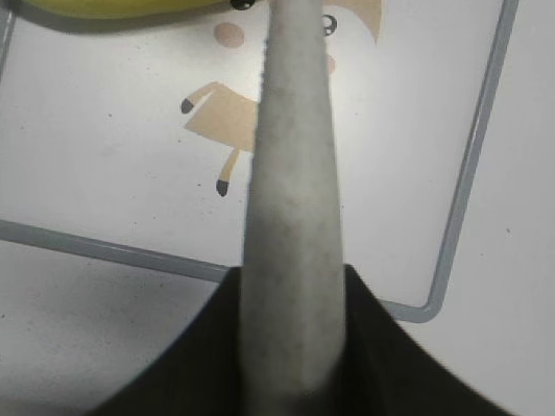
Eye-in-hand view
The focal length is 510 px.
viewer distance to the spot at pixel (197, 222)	0.232m
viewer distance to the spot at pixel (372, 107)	0.239m
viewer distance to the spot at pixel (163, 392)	0.072m
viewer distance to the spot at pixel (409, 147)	0.243m
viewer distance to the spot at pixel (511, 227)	0.257m
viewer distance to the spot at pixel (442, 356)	0.257m
